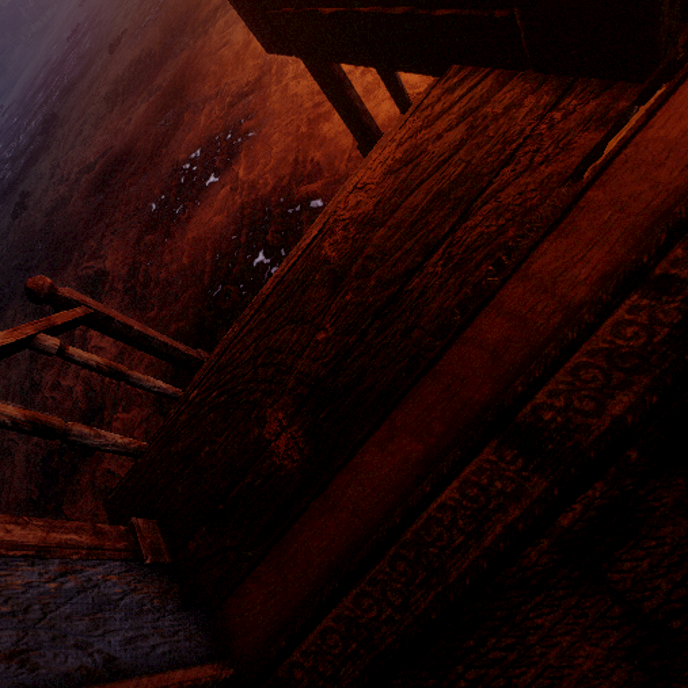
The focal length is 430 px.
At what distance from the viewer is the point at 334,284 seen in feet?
3.59

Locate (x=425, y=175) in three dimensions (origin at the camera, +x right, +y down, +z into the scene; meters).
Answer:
(0.19, -0.40, 1.08)

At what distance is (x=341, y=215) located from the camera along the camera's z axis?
1186 millimetres

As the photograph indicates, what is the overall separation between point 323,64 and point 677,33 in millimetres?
1575

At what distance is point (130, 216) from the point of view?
4.61 metres

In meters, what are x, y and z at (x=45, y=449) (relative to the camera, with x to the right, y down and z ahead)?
(-2.66, 0.94, 3.63)

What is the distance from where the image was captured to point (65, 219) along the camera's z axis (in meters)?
5.87

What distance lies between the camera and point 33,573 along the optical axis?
0.74 metres

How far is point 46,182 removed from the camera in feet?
24.1

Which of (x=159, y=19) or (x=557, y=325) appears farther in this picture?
(x=159, y=19)

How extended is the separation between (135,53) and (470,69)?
25.0 feet

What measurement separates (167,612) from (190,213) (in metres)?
3.58

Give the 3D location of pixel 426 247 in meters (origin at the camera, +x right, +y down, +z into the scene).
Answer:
(0.18, -0.21, 0.99)

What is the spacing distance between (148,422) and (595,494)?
2.92m

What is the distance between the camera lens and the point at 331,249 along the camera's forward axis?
1.15 metres

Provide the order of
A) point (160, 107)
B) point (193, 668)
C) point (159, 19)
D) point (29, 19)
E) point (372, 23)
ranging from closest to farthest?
point (193, 668), point (372, 23), point (160, 107), point (159, 19), point (29, 19)

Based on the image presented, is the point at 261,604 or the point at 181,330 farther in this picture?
the point at 181,330

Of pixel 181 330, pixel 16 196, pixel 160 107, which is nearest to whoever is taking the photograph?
pixel 181 330

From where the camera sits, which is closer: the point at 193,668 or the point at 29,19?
the point at 193,668

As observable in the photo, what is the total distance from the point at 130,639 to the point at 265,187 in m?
3.10

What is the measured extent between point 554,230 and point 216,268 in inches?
110

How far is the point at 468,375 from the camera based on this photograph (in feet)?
2.84

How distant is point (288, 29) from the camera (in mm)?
1646
